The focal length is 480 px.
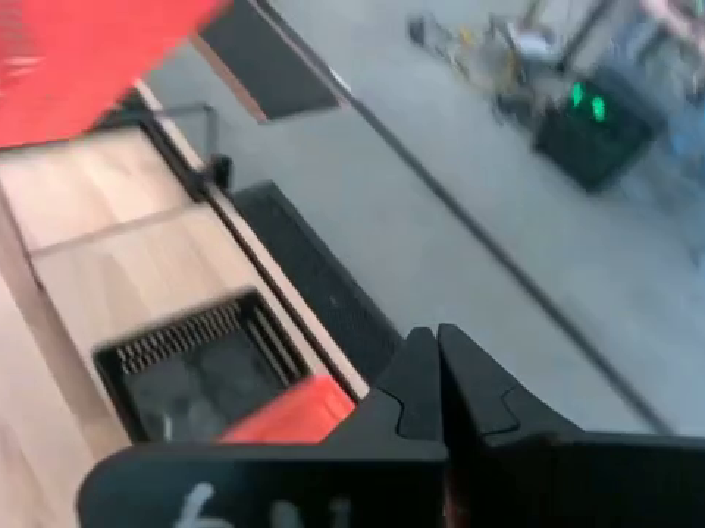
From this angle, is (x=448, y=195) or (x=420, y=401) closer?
(x=420, y=401)

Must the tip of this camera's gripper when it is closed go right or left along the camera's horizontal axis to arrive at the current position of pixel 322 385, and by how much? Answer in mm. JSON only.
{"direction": "left", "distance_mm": 46}

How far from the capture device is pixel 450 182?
226.1 cm

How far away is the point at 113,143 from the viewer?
2.229 ft

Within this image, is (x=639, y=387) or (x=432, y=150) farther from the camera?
(x=432, y=150)

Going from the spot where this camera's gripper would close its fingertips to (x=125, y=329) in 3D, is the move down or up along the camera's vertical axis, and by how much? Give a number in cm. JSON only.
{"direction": "down", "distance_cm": 4.6}

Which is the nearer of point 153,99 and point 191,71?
point 153,99

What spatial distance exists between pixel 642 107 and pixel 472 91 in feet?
3.13

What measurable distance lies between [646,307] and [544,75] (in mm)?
1797

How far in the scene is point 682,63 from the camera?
258.9 cm

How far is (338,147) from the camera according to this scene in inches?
85.15

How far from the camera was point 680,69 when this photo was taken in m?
2.61

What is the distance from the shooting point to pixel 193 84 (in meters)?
2.11

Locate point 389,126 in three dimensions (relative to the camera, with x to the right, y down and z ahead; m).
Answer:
(0.192, -0.689, 2.376)

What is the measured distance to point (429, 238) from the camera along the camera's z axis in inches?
78.41

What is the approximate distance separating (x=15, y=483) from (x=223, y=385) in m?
0.19

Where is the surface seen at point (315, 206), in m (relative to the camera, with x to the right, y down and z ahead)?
(-0.145, -0.230, 1.901)

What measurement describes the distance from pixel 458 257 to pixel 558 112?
1.19m

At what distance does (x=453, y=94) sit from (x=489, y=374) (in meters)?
2.93

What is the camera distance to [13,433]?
0.45 metres

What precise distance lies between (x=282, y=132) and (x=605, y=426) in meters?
1.76

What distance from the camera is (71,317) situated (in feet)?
1.58

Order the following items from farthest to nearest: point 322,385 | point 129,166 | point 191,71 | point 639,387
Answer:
point 191,71
point 639,387
point 129,166
point 322,385

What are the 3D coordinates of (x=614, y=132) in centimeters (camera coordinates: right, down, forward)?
(137.1, -68.8, 238.6)

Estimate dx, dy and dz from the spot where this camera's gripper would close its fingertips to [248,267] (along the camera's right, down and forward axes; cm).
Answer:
(-13.9, -1.5, 46.1)

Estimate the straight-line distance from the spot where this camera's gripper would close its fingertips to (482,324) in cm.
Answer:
177.1

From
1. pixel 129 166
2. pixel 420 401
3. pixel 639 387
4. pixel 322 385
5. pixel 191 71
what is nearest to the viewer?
pixel 420 401
